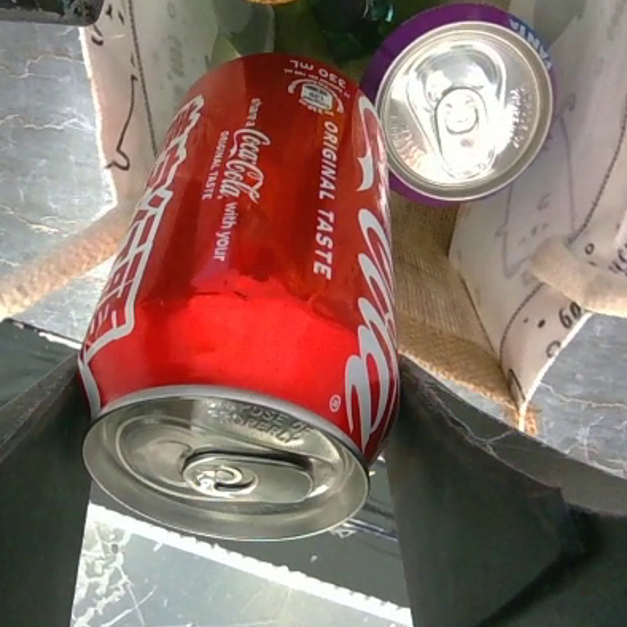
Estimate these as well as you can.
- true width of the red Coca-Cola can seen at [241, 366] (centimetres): 6
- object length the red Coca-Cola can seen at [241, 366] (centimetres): 11
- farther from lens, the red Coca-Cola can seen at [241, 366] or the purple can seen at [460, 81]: purple can
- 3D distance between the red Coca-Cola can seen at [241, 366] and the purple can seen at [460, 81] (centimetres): 14
